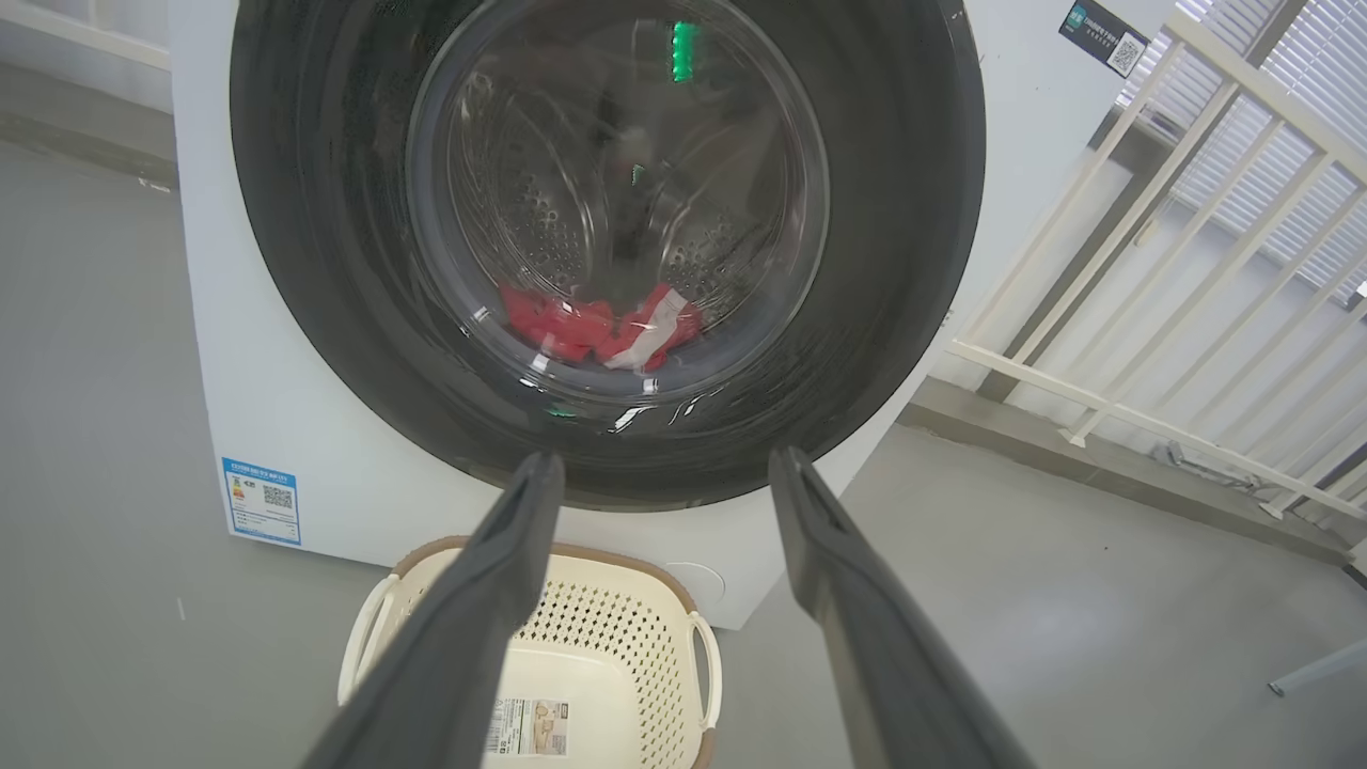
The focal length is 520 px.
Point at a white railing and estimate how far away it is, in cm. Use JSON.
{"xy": [1255, 441], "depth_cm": 179.7}
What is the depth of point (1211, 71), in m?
1.160
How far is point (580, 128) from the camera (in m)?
0.390
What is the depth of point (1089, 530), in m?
1.361
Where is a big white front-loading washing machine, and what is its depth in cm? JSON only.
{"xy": [581, 222], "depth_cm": 45.1}
